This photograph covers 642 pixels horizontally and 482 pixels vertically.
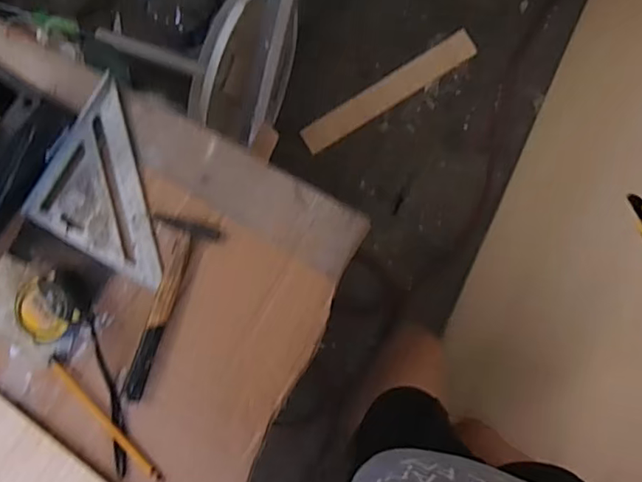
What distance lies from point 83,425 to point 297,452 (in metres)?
0.899

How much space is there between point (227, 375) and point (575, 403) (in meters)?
0.660

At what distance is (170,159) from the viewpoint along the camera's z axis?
0.626 metres

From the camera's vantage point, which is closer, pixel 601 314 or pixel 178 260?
pixel 178 260

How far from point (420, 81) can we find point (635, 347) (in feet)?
2.539

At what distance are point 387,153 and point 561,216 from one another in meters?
0.448

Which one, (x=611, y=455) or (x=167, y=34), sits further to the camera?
(x=167, y=34)

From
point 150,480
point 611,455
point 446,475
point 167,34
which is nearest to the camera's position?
point 446,475

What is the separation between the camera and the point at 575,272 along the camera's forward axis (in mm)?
1055

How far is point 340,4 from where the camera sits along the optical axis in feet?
4.454

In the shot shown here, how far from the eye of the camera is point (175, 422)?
0.612 meters

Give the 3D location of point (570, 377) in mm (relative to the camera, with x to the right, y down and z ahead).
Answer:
(433, 237, 999)

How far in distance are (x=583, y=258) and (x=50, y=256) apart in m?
0.892

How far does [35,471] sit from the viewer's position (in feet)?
1.972

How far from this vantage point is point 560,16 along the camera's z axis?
53.92 inches

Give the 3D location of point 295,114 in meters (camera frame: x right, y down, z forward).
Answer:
(-0.064, -0.315, 1.374)

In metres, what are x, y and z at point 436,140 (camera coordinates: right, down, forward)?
(0.283, -0.247, 1.383)

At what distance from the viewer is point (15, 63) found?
2.080ft

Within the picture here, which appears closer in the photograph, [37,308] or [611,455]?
[37,308]

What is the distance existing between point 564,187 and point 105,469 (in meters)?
0.942

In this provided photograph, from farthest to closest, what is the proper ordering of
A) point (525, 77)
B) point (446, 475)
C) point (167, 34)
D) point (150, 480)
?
point (525, 77) → point (167, 34) → point (150, 480) → point (446, 475)

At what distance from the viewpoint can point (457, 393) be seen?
1183mm

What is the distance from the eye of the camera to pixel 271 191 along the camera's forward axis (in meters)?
0.617
